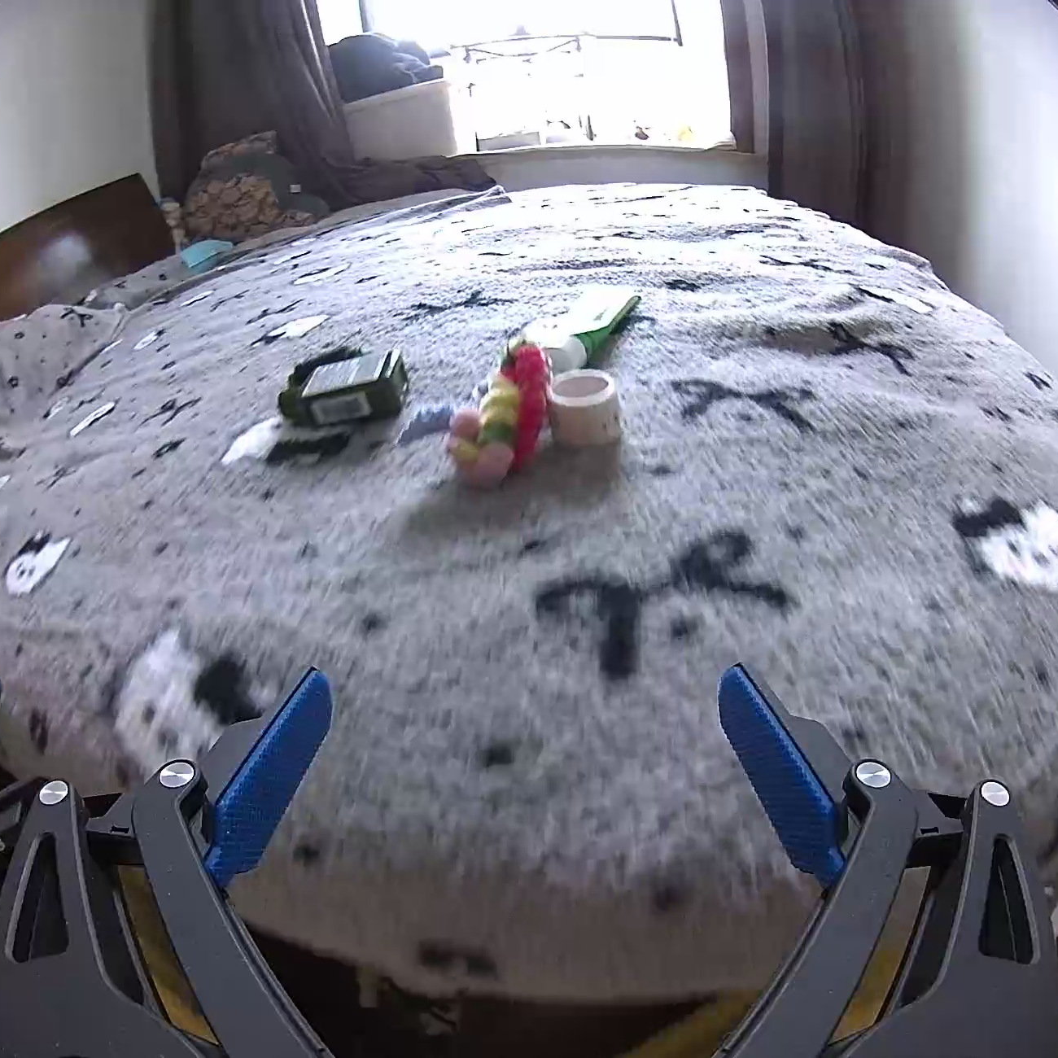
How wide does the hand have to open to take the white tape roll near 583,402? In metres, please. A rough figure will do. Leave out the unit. 0.03
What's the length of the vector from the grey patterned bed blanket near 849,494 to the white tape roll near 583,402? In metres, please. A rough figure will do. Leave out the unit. 0.13
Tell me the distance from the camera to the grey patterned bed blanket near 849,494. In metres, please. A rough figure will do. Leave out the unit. 0.18
